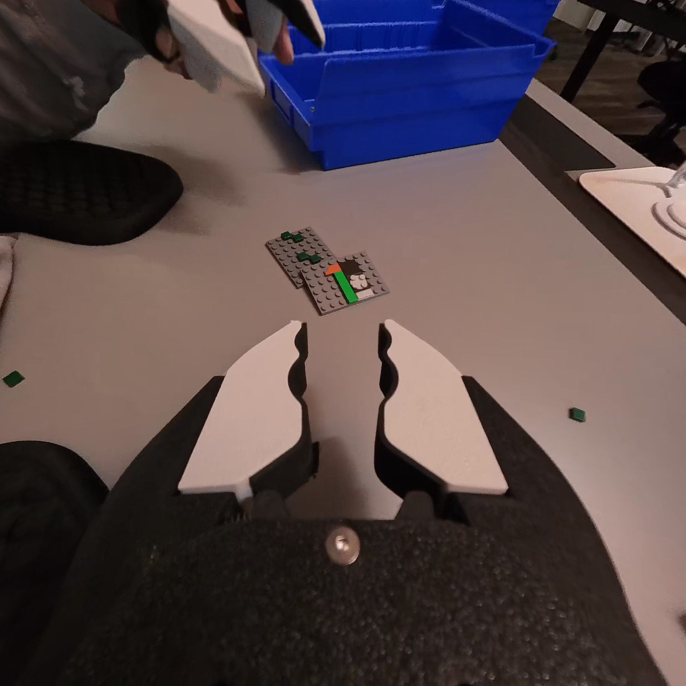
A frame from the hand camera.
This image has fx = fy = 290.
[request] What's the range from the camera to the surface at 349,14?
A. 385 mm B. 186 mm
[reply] A
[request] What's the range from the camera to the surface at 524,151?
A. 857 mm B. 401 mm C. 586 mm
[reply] B
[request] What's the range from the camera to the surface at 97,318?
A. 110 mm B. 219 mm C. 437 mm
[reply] B
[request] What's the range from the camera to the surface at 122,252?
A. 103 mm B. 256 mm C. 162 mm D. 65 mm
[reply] B
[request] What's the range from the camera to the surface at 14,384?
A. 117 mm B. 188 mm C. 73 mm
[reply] B
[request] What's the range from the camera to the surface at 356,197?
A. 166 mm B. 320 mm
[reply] B
